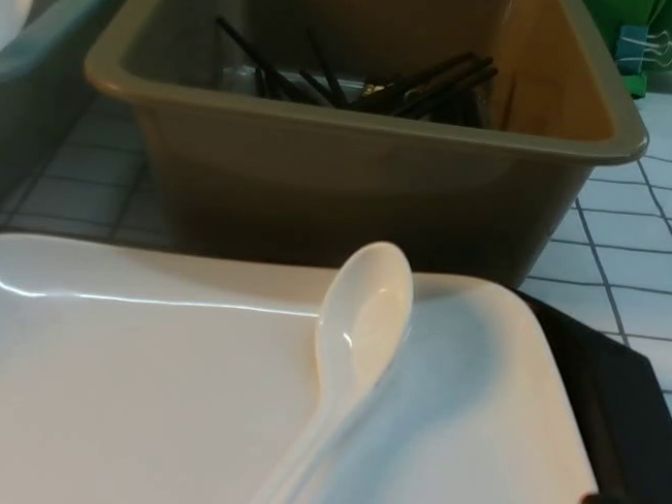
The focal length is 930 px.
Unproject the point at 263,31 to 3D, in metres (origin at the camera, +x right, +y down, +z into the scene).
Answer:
(-0.047, -0.145, 0.636)

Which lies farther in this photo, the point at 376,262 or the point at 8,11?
the point at 8,11

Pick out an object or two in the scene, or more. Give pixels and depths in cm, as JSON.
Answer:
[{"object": "plate", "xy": [113, 423], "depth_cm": 32.1}]

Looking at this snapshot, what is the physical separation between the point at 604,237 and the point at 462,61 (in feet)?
0.591

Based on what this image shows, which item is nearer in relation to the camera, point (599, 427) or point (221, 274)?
point (599, 427)

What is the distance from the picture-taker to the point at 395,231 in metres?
0.414

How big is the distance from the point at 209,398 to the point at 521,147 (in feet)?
0.501

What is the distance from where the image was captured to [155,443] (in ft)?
1.035

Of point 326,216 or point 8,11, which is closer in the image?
point 326,216

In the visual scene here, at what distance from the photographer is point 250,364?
35.4 cm

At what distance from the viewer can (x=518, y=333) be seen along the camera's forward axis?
36.9cm

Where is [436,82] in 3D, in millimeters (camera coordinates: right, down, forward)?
(66, -111, 618)

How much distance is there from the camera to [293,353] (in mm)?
361

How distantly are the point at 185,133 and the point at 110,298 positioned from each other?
2.84 inches

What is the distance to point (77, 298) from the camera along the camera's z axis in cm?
37.3

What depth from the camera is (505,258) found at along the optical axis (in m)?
0.424

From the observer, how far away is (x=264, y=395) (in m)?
0.341

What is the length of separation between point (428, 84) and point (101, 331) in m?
0.324
